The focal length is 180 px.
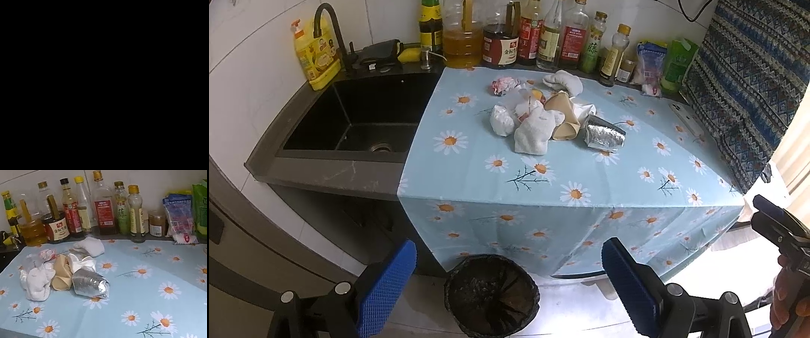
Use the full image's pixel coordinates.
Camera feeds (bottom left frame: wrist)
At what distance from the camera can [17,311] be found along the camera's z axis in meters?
0.399

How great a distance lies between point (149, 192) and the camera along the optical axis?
635 mm

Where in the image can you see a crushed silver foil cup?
(90, 284)

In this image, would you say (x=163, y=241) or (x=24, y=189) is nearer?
(x=163, y=241)

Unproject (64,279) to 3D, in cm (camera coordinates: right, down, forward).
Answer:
(-9.5, 6.2, 42.0)

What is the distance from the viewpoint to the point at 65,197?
0.649m

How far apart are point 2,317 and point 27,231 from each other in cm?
41.2

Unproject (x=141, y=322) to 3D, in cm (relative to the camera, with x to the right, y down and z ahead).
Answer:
(8.4, 13.4, 33.9)

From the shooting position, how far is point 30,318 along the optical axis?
37.2 centimetres

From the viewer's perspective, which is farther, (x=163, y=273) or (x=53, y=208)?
(x=53, y=208)

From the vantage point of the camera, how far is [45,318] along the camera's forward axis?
1.222ft

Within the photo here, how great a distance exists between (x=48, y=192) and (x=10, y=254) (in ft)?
1.120

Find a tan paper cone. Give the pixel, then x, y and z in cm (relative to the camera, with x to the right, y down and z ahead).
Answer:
(61, 276), at (-10.4, 5.5, 43.3)

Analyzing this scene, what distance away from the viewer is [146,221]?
64.4cm

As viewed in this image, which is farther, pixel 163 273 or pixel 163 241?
pixel 163 241

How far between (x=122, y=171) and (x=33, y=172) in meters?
0.358

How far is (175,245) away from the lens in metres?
0.588

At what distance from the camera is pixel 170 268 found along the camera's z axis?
48.2 cm

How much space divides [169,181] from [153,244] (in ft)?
0.827
